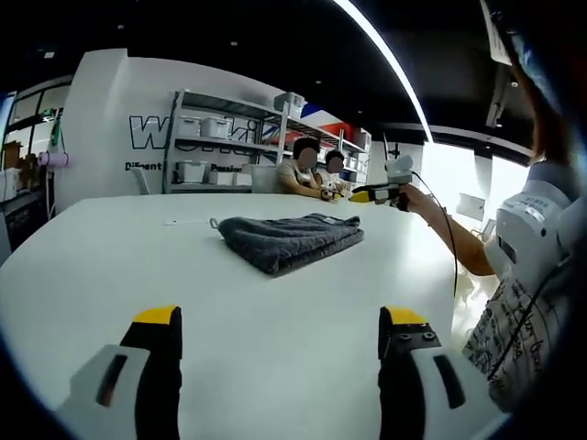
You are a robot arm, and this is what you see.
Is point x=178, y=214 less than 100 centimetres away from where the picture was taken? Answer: Yes
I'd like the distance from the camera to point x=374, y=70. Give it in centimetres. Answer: Approximately 230.6 centimetres
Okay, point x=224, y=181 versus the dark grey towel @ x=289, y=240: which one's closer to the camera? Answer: The dark grey towel @ x=289, y=240
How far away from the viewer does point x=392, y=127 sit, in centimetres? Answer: Approximately 469.5 centimetres
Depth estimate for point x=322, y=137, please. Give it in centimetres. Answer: Approximately 374.8 centimetres
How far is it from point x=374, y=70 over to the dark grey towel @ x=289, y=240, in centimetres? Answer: Approximately 360.6 centimetres
